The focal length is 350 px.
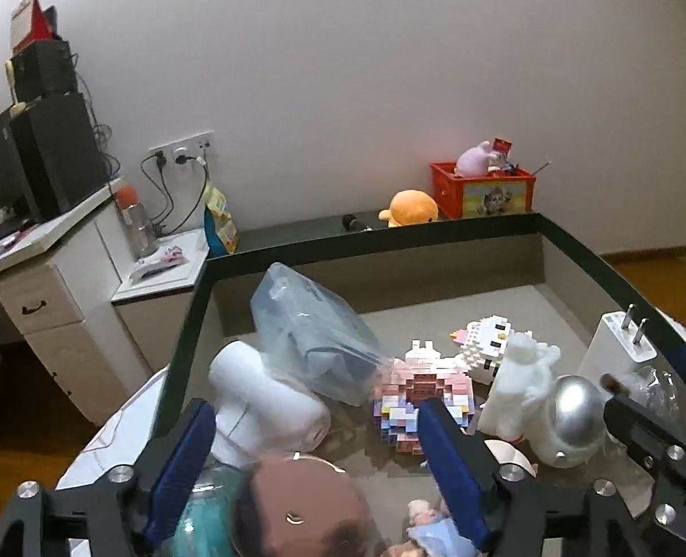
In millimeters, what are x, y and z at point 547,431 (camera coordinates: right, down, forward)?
(92, 64, 123)

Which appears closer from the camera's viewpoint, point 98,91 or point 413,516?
point 413,516

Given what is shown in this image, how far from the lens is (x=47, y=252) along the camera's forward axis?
631mm

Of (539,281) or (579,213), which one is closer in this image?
(539,281)

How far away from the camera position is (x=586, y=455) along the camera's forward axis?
0.371 ft

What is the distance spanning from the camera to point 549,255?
0.827ft

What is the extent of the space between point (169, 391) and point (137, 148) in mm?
1183

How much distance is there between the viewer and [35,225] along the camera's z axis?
74.8cm

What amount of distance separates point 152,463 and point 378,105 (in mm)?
1186

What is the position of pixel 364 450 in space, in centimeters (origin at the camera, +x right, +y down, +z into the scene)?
(1.2, 8.6, 16.1)

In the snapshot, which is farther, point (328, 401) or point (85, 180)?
point (85, 180)

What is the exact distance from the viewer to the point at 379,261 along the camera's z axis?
25.5 cm

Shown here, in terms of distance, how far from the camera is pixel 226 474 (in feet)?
0.359

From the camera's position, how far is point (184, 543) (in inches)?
3.32

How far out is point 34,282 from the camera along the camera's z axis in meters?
0.635

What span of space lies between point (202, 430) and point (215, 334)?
139 mm

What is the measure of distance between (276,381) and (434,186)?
1.182 metres
